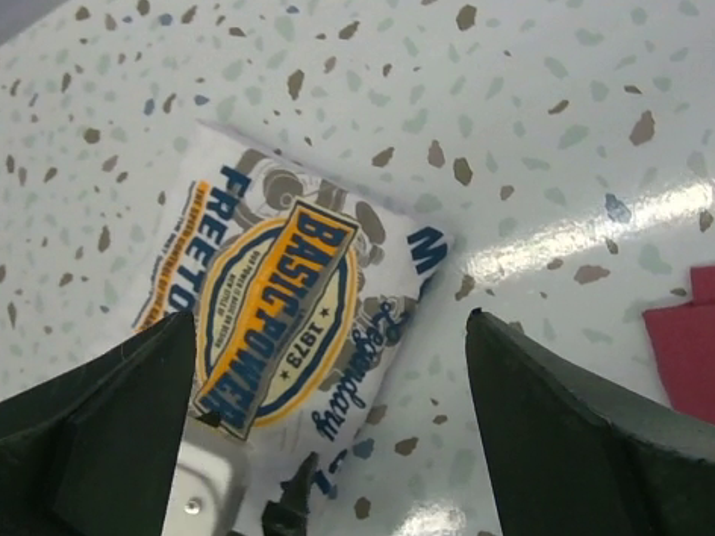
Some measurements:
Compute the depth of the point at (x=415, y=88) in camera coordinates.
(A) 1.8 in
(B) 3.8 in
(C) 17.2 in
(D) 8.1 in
(C) 17.2 in
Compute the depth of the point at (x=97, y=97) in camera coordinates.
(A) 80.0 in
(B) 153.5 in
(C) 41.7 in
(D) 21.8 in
(D) 21.8 in
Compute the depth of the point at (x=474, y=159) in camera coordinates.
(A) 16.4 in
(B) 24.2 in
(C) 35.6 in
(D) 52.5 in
(A) 16.4 in
